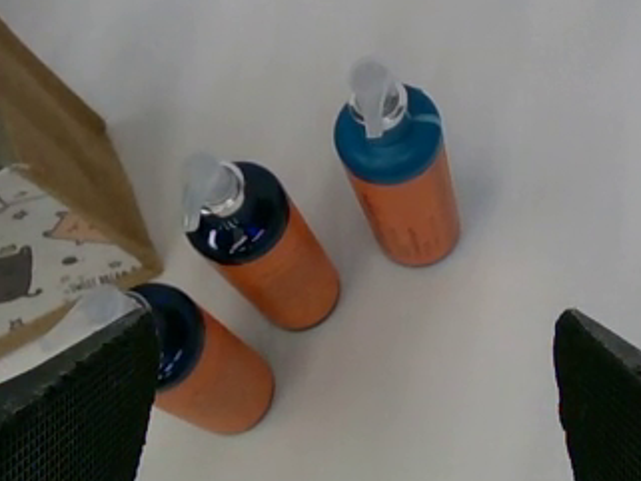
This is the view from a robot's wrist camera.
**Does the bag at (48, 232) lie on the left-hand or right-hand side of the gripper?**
left

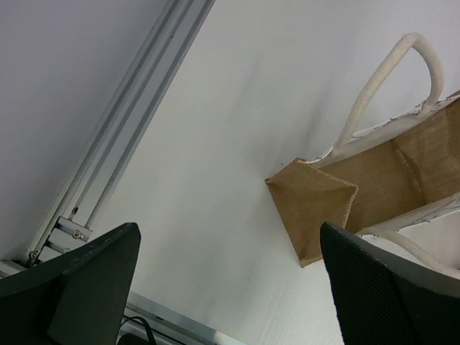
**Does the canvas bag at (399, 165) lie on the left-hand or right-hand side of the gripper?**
right

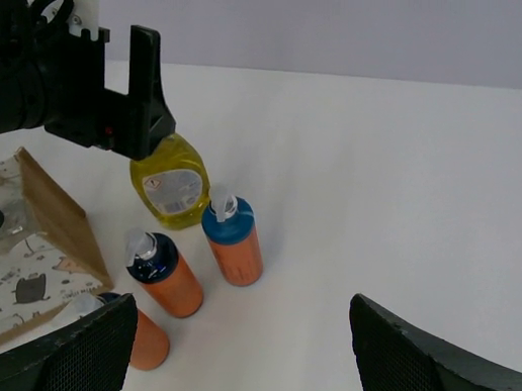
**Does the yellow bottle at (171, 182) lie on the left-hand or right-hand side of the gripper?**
left

